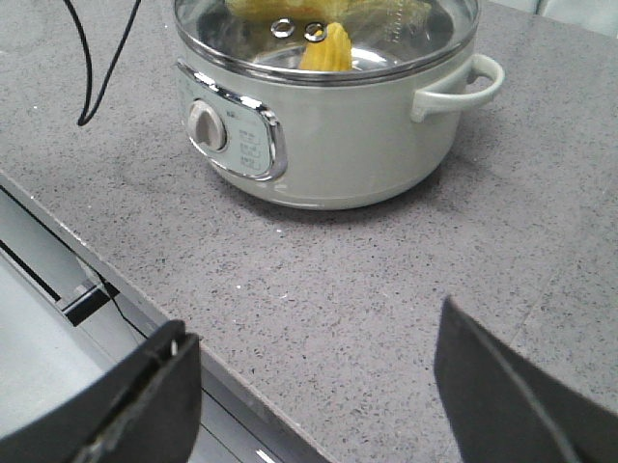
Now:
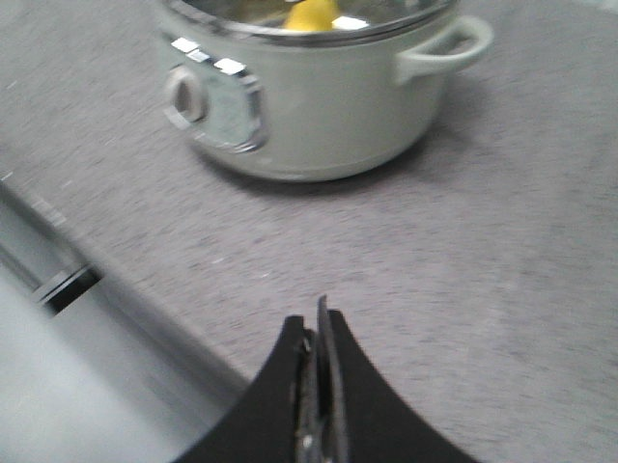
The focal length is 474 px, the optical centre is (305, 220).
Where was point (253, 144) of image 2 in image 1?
[272, 174]
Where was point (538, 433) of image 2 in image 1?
out of view
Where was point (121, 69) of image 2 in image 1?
[141, 94]
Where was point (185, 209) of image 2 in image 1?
[205, 235]
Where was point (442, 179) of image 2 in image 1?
[460, 209]
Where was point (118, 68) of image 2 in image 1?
[138, 93]
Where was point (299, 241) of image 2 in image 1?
[318, 270]
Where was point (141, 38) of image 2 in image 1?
[161, 63]
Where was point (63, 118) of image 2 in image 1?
[84, 141]
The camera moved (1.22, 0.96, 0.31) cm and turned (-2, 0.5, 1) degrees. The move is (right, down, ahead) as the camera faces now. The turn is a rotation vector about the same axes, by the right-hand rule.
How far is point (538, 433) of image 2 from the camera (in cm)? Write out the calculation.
Match in image 1: out of view, so can't triangulate
Depth ≈ 27.6 cm
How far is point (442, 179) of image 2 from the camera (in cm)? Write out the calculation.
Match in image 1: (460, 209)
Lens distortion: small
Corrected for the turn = (460, 209) rotated by (2, -0.5, -1) degrees = (455, 190)
Disparity in x = 455 - 442 = 13 px
Pixels from centre = 455 - 305 = 150 px
Depth = (focal length · move right - pixels from centre · move ahead) / disparity = (474 · 1.22 - 150 · 0.31) / 13 = (578.28 - 46.5) / 13 = 531.78 / 13 = 40.9 cm
